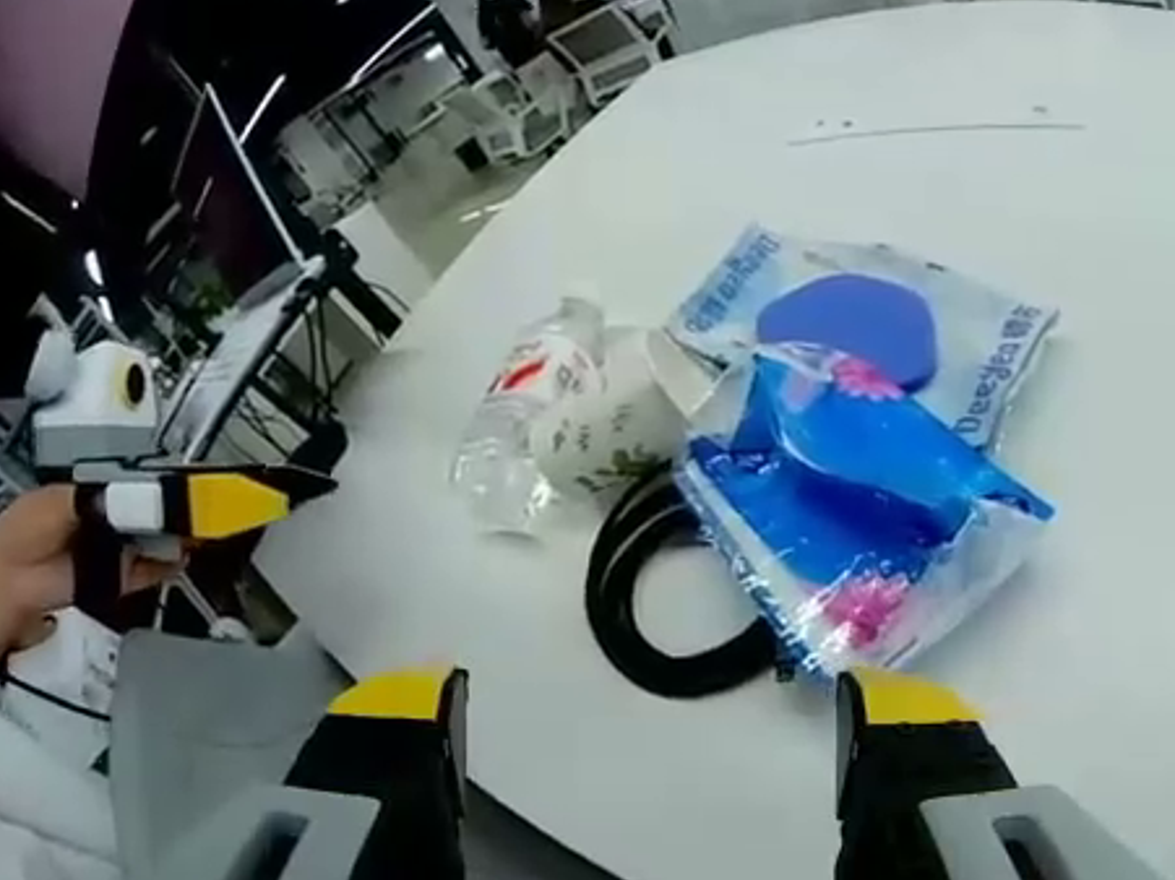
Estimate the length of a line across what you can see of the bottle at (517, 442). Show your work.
Physical span ~ 16.0 cm
Edges: (484, 524), (576, 297)
Span in pixels = sqrt((576 - 484)**2 + (524 - 297)**2) = 245 px
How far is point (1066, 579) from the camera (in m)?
0.16
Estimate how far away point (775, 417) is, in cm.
22.3
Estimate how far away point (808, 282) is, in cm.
31.4
